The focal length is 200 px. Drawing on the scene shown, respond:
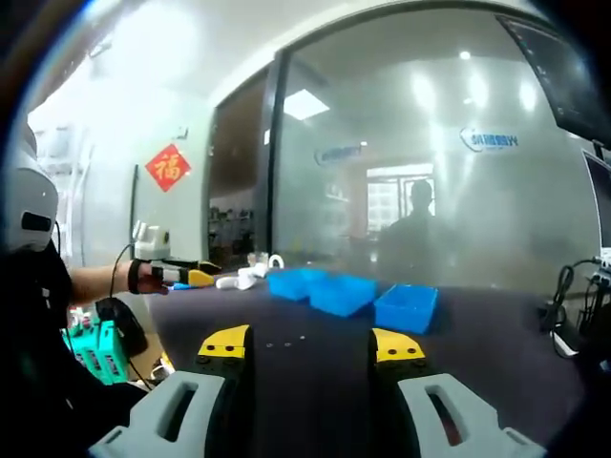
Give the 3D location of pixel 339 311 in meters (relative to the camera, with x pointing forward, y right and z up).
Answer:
(0.436, 0.055, -0.175)

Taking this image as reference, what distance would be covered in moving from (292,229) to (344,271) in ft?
1.131

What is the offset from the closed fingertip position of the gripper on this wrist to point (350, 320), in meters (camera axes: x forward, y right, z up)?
(0.279, 0.066, -0.129)

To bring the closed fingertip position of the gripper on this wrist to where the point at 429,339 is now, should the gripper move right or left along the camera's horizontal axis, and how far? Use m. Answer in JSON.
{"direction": "right", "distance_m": 0.196}

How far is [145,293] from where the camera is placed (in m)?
0.297

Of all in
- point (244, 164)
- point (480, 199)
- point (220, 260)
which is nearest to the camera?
point (480, 199)

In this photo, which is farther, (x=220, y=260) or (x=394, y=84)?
(x=220, y=260)

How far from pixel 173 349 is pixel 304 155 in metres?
0.941

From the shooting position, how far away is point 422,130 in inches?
23.48

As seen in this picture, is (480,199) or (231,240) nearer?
(480,199)

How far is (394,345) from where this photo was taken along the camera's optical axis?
2.86 inches

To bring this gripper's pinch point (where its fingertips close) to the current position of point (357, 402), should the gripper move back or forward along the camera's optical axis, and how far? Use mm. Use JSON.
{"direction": "forward", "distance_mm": 45}

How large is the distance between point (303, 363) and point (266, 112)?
128.4 cm

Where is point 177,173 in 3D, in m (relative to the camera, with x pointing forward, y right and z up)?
(1.426, -1.224, 0.549)

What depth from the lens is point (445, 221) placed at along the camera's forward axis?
584mm

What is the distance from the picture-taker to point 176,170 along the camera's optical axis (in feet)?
4.645

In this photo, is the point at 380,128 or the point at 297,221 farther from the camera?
the point at 297,221

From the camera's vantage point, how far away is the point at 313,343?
1.042 ft

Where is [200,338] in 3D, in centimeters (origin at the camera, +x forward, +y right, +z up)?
(29.3, -21.3, -19.1)

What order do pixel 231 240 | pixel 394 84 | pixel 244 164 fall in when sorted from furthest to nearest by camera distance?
1. pixel 231 240
2. pixel 244 164
3. pixel 394 84

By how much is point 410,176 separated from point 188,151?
1803mm

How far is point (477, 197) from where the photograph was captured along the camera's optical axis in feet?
1.649

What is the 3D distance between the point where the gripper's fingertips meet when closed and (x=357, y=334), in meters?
0.261

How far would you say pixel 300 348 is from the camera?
11.73 inches

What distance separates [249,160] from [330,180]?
736 mm

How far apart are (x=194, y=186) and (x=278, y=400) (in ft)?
6.088

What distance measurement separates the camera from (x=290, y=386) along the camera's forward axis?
20.3 cm
